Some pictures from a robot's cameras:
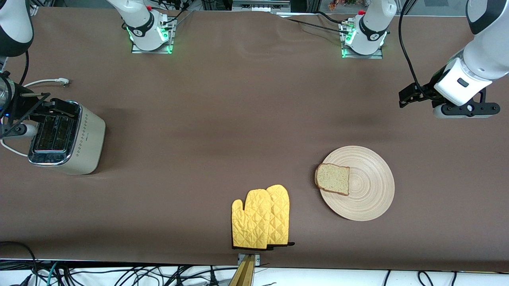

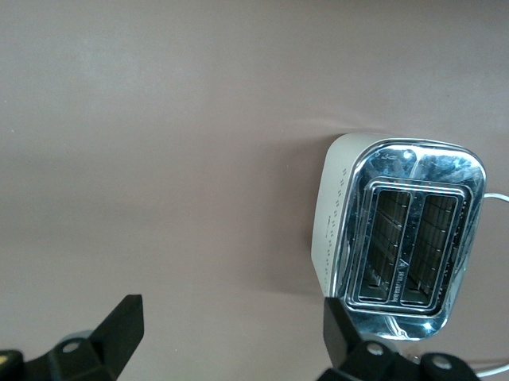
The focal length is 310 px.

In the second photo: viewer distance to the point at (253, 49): 0.473 m
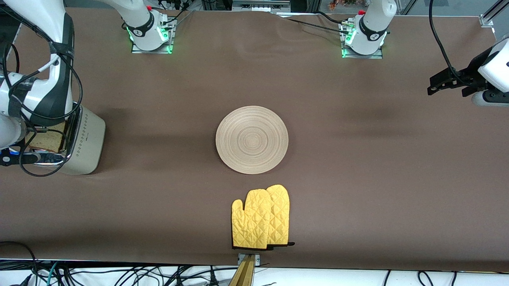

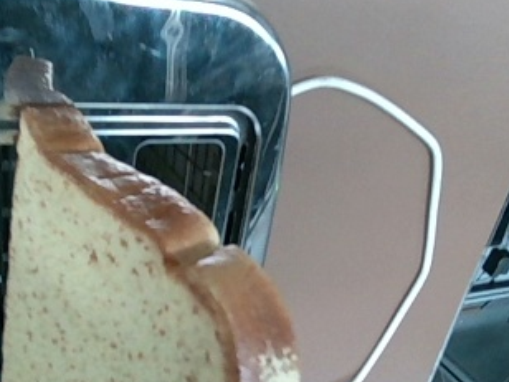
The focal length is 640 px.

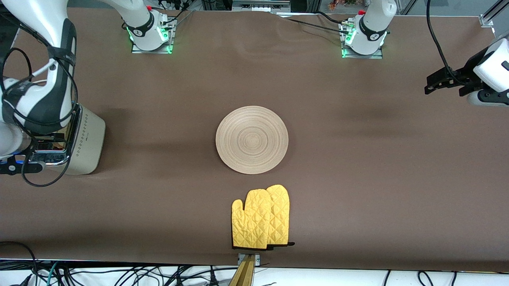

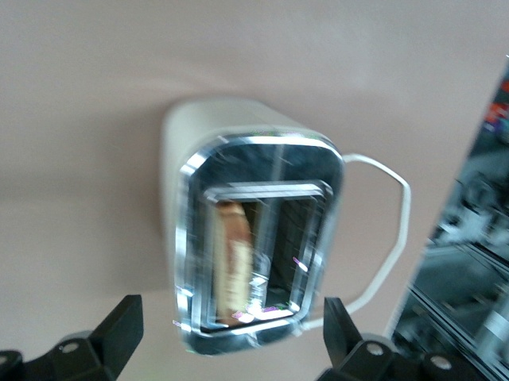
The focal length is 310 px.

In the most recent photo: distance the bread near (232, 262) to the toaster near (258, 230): 0.042 m
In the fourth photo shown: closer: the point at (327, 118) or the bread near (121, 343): the bread near (121, 343)
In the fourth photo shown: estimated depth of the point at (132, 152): 0.237 m
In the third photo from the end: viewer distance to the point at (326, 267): 0.579 m
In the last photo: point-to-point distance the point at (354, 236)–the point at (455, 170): 0.242 m
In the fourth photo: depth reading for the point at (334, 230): 0.566 m
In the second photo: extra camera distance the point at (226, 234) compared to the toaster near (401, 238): 0.190 m
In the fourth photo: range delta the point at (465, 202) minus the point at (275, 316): 0.504 m
